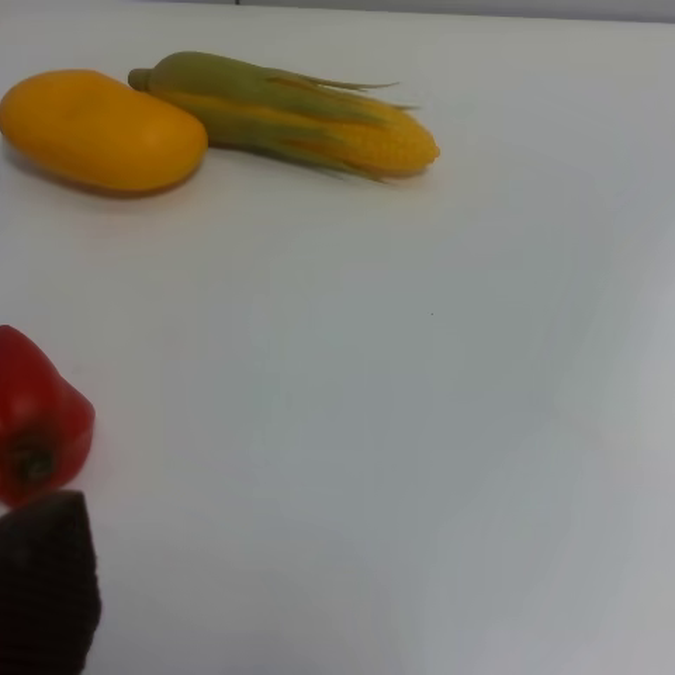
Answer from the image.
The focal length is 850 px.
Operator: Determine if the glossy red bell pepper seen at (33, 414) is positioned left of the end effector.
Robot: Yes.
Operator: Along the approach axis only, how far from the fingertips to the glossy red bell pepper seen at (33, 414) (millimetres)? No need to be exact.
Robot: 213 millimetres.
